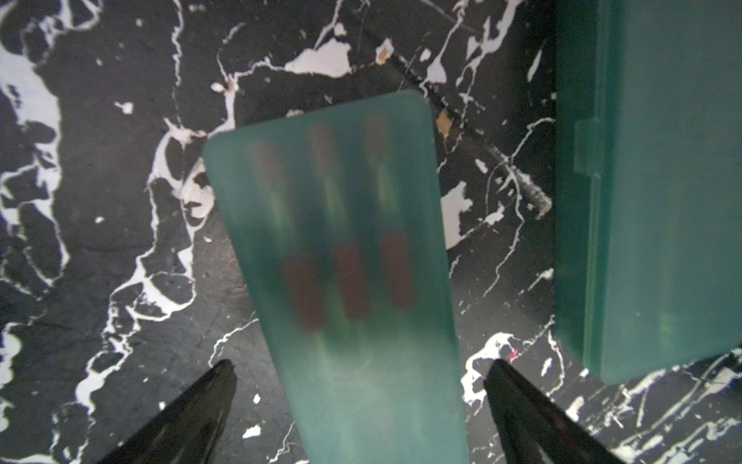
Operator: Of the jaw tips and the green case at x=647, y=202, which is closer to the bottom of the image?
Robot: The jaw tips
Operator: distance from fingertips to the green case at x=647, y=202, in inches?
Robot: About 4.5 inches
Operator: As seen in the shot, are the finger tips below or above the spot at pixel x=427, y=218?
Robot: Below
